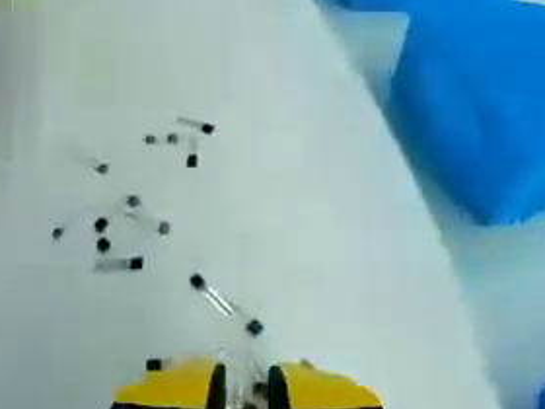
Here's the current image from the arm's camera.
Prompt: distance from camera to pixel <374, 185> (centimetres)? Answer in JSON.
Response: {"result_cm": 18.0}

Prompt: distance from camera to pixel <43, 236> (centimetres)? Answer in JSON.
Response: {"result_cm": 15.0}

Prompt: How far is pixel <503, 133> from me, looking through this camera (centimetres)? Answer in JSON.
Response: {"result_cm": 14.3}

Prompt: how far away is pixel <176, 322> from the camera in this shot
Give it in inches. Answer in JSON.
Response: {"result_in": 5.5}

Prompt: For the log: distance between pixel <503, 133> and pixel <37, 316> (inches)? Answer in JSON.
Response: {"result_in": 7.6}

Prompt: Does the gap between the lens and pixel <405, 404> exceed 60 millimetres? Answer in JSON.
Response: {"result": true}

